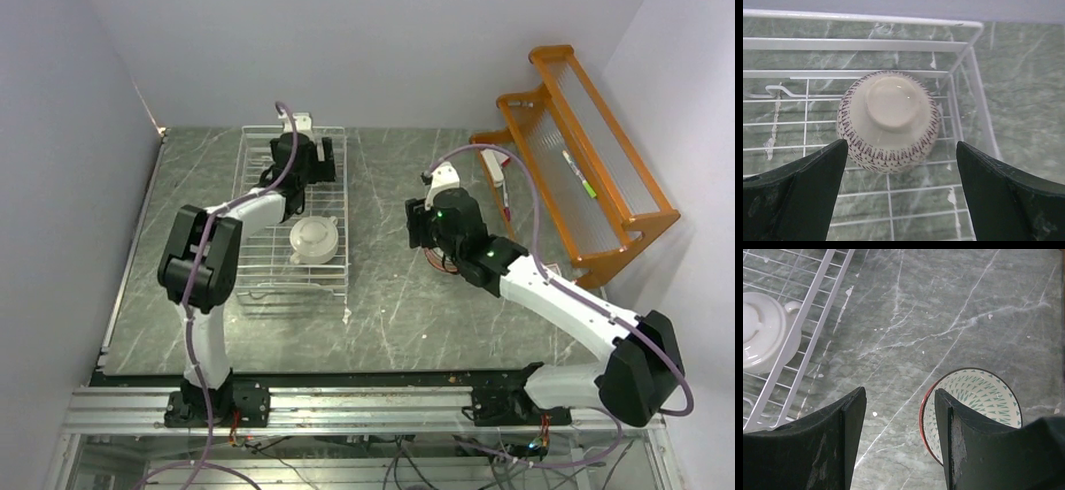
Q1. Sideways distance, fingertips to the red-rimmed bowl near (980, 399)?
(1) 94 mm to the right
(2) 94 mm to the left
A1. (1)

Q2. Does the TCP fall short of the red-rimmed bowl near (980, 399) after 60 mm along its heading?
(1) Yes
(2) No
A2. (2)

